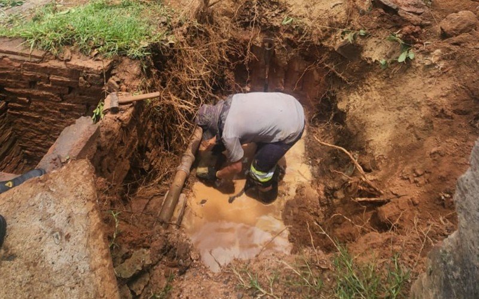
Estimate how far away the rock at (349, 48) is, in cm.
381.1
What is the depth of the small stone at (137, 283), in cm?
255.3
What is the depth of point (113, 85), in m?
2.951
